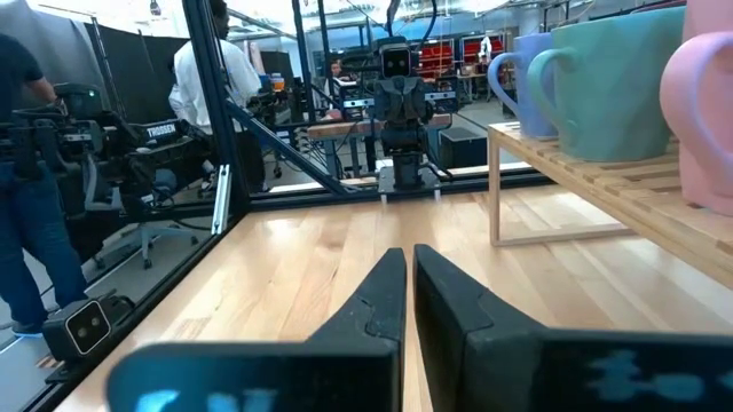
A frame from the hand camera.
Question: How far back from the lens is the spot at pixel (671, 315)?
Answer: 35.3 centimetres

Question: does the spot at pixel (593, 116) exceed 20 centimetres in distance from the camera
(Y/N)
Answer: Y

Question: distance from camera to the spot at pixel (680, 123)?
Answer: 16.4 centimetres

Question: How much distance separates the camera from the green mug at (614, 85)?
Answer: 25.1 centimetres

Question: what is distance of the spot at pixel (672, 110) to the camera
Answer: 16.5 centimetres

